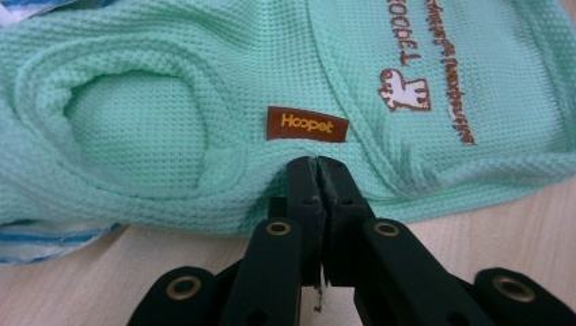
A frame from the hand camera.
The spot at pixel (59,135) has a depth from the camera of 9 cm.
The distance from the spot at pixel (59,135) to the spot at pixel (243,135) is 6 cm.
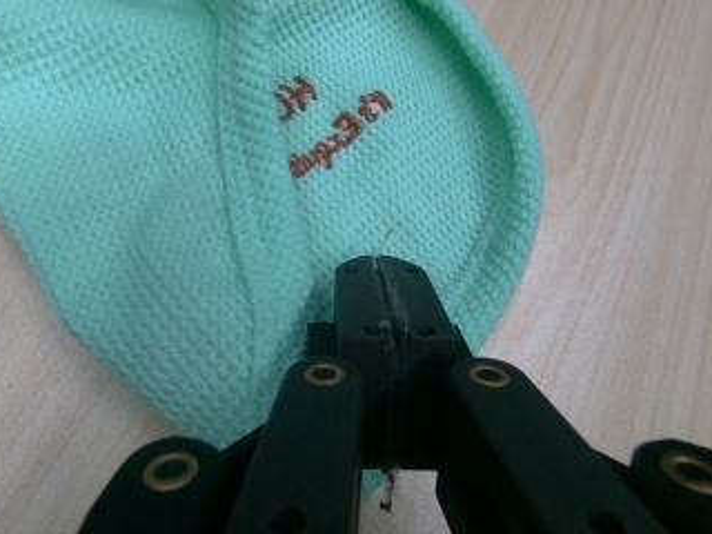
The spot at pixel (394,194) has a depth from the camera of 11 cm.
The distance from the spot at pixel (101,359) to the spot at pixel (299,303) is 4 cm.
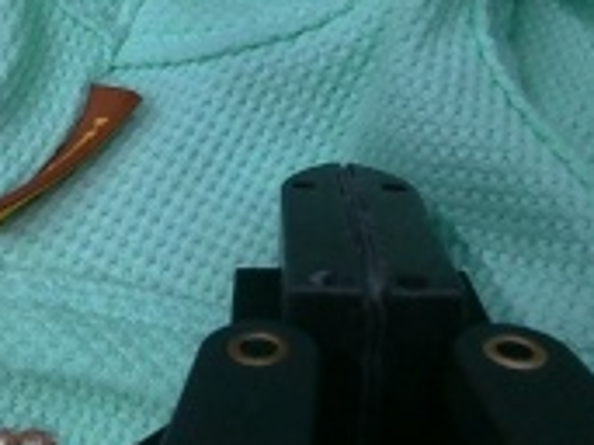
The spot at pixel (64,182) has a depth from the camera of 12 cm.
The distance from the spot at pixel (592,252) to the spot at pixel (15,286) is 8 cm.
